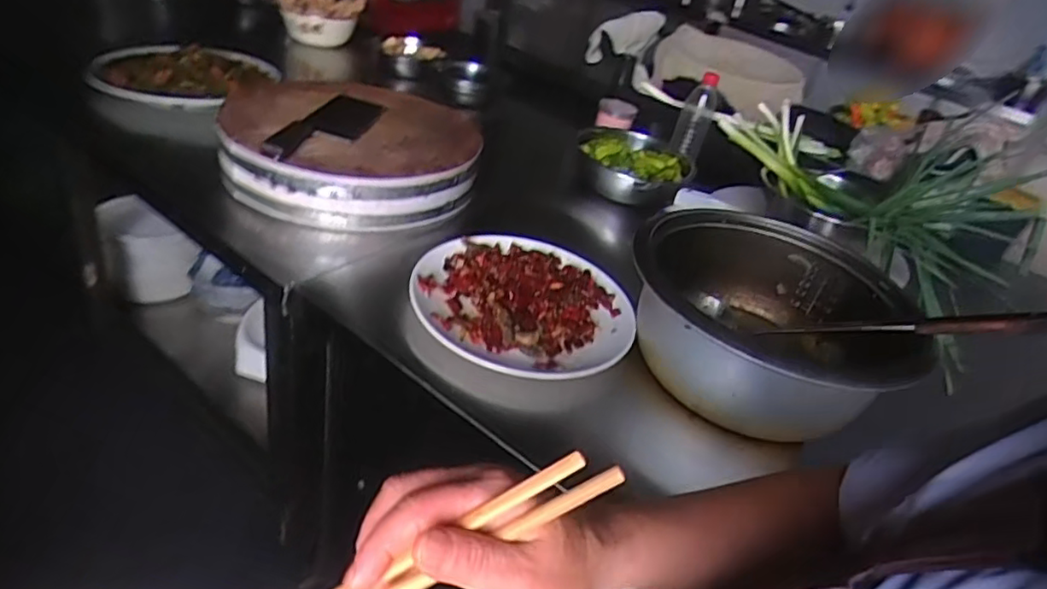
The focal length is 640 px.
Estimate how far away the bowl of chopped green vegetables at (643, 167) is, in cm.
129.8
